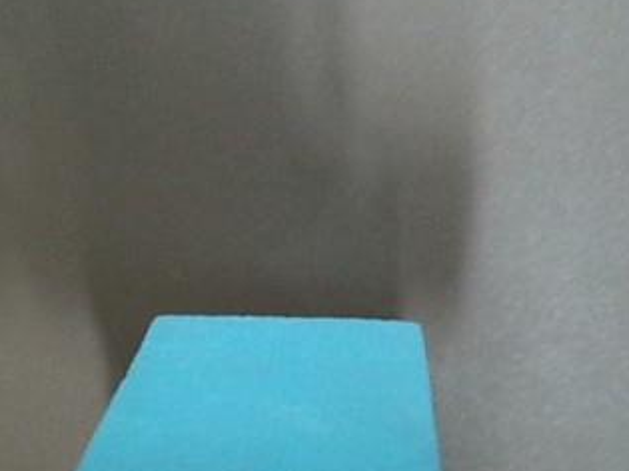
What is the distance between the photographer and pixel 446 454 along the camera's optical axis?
19.4 centimetres

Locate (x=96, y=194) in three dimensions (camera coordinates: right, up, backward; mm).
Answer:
(-52, 10, -185)

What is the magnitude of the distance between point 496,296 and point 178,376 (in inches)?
3.12

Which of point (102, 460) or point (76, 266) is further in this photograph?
point (76, 266)

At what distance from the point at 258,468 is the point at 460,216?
0.084 meters

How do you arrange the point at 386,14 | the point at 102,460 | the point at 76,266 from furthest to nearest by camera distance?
1. the point at 76,266
2. the point at 386,14
3. the point at 102,460

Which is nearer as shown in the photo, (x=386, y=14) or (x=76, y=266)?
(x=386, y=14)

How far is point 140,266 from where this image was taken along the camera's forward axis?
18.8 cm

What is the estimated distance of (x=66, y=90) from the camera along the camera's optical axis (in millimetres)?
179

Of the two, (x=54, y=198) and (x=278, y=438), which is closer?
(x=278, y=438)

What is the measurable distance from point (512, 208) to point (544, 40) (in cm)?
3.8

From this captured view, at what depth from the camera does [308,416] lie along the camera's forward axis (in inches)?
5.23

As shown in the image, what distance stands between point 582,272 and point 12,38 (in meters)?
0.142

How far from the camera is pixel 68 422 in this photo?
7.89 inches

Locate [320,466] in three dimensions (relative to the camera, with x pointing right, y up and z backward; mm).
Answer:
(1, -36, -120)

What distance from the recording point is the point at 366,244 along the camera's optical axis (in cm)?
18.2

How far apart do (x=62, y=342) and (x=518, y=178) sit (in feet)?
0.388

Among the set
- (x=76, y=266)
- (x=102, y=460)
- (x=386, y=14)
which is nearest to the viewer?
(x=102, y=460)

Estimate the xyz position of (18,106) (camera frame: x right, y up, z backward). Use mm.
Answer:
(-69, 30, -181)

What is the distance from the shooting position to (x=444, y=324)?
186 millimetres

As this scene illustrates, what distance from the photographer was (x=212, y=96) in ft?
0.580

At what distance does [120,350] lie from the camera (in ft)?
0.637

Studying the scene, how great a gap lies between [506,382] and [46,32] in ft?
0.445
